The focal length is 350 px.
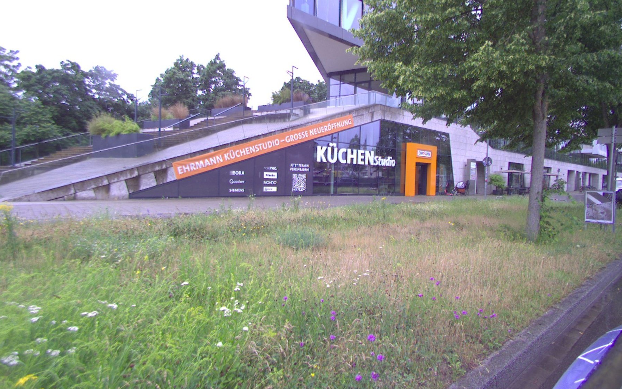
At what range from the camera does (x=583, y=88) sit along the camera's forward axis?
814 cm

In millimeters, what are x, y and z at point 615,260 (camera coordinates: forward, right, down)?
(6415, 5633, 1180)

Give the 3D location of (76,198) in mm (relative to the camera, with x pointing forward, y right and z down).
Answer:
(13904, -9441, 161)

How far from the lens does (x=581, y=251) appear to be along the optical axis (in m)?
6.40

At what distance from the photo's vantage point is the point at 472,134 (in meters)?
34.0

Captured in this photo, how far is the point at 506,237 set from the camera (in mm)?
7607

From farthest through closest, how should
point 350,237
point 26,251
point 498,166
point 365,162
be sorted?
point 498,166 → point 365,162 → point 350,237 → point 26,251

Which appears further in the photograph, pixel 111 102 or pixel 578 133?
pixel 111 102

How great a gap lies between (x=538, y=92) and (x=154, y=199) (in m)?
14.5

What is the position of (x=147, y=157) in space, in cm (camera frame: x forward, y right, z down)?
(1691, -800, -174)

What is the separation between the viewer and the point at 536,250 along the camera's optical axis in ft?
20.8

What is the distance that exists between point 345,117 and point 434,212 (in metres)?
12.7

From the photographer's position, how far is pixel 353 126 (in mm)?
22901

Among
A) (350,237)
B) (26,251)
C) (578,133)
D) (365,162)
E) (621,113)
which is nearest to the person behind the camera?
(26,251)

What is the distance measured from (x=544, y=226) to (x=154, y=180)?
582 inches

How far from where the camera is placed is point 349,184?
114ft

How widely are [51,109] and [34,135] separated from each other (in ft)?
10.0

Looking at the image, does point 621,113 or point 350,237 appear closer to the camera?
point 350,237

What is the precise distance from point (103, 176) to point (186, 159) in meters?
3.50

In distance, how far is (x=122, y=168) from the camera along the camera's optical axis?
15.1m

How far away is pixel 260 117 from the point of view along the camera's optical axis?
23.6m

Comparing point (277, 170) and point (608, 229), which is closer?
point (608, 229)

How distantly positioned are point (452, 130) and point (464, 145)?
2.62 metres
